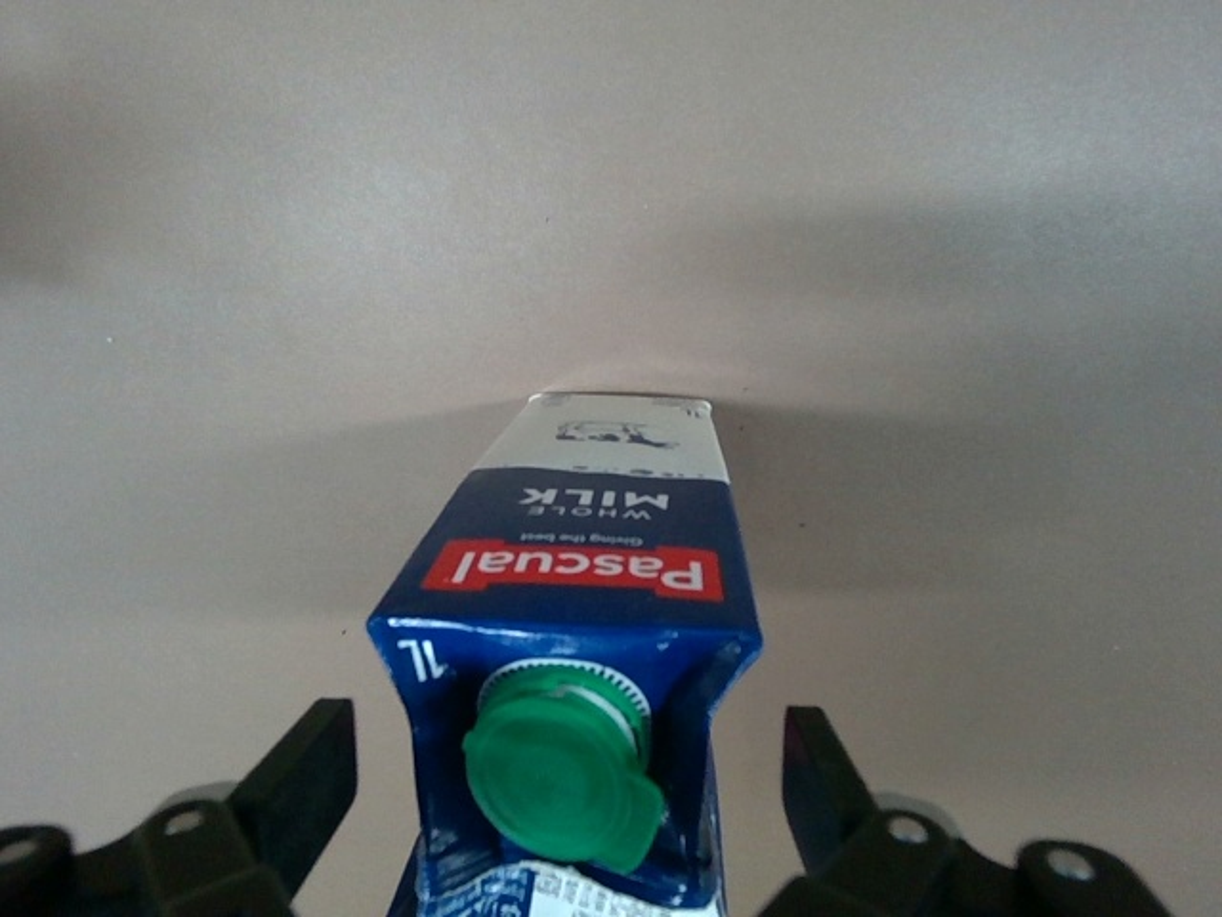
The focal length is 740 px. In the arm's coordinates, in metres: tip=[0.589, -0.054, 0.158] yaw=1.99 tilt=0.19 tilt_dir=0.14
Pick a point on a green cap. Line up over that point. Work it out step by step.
Green cap: at (558, 744)
Spot straight below the gripper: (570, 746)
Error right in the image ≈ 0.003 m
Error up in the image ≈ 0.028 m
Image right, in the arm's axes = (cos(yaw), sin(yaw)) = (cos(1.99), sin(1.99)) = (-0.407, 0.913)
Image up, in the arm's axes = (-sin(yaw), cos(yaw)) = (-0.913, -0.407)
Move = error right * image right + error up * image up = 0.003 * (-0.407, 0.913) + 0.028 * (-0.913, -0.407) = (-0.027, -0.009) m
New position = tip + move = (0.589, -0.054) + (-0.027, -0.009) = (0.562, -0.063) m
Length of the move = sqrt((-0.027)^2 + (-0.009)^2) = 0.028 m
Lined up before the move (within 0.02 m)? 0.028 >= 0.02, so no
